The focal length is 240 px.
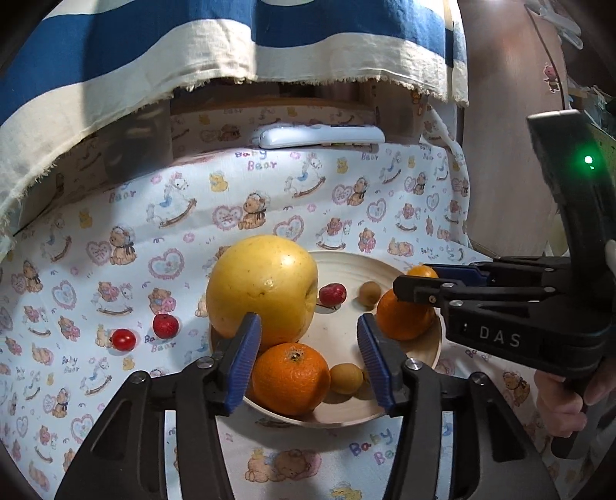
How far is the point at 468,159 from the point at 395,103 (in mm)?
167

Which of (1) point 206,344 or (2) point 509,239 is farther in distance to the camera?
(2) point 509,239

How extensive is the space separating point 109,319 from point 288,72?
1.124ft

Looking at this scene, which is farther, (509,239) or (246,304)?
(509,239)

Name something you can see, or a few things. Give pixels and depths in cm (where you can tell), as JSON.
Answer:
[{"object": "big yellow apple", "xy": [262, 289], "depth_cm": 14.1}, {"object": "bear-print cloth", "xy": [270, 200], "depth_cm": 22.3}, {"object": "white remote", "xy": [322, 137], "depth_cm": 21.6}, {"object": "striped cloth", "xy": [154, 58]}, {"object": "cherry tomato", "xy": [123, 339], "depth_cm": 16.9}, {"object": "small orange fruit", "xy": [422, 271], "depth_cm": 15.7}]

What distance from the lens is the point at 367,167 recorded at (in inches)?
10.34

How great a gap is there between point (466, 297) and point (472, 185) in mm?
344

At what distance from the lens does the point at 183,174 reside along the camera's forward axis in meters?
0.18

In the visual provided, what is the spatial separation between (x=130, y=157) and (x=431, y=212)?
42.8 centimetres

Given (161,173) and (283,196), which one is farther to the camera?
(283,196)

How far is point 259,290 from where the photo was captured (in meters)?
0.14

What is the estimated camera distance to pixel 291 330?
0.499ft

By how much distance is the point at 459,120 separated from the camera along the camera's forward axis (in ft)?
1.02

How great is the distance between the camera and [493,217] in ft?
1.01

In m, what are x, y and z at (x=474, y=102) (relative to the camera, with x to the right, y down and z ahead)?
(0.284, -0.260, 0.258)

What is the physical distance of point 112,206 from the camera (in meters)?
0.15

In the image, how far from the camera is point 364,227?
31.1 cm

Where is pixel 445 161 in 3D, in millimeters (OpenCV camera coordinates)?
(238, -164, 331)
